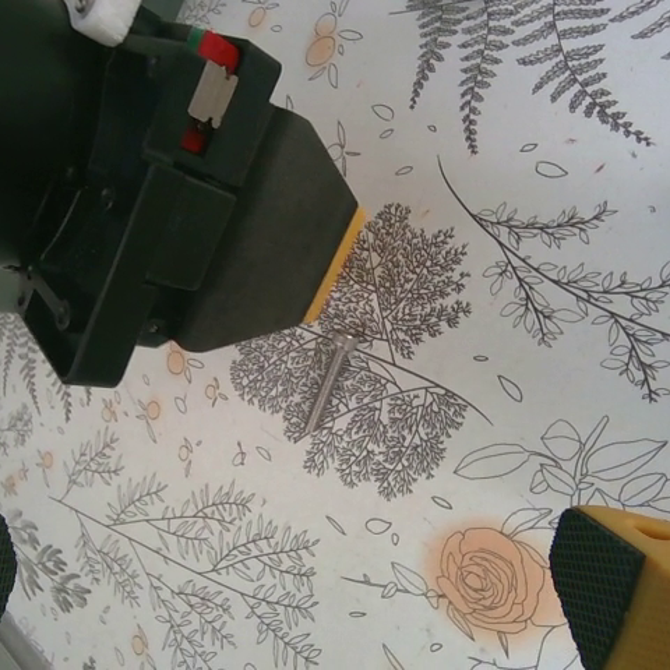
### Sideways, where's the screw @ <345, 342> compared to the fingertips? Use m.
right: 0.020m

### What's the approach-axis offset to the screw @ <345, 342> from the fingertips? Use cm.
roughly 8.5cm

